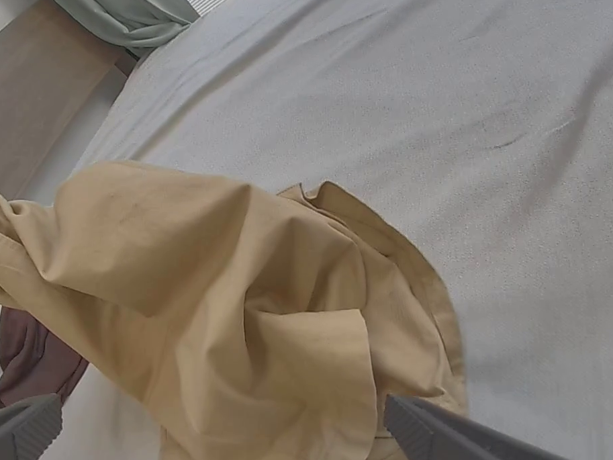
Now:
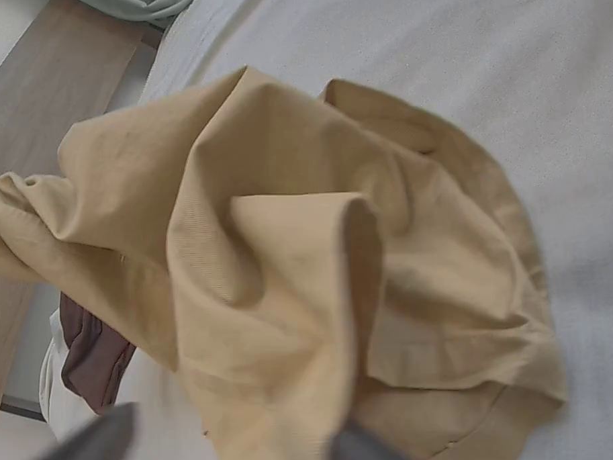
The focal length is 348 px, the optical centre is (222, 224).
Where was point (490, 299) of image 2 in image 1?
[419, 375]
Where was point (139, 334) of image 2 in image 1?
[112, 368]
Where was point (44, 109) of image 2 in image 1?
[6, 112]
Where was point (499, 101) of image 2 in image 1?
[450, 227]
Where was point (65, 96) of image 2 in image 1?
[29, 103]
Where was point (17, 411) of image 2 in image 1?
out of view
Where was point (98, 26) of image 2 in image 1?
[76, 40]
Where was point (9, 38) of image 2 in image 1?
out of view
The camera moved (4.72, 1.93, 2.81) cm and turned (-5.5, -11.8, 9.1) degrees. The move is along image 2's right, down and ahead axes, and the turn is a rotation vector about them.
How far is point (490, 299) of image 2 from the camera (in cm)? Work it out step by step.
Match in image 1: (419, 375)
Lens distortion: too large to triangulate
Depth ≈ 11.4 cm
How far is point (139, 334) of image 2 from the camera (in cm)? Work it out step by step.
Match in image 1: (112, 368)
Lens distortion: too large to triangulate
Depth ≈ 25.1 cm
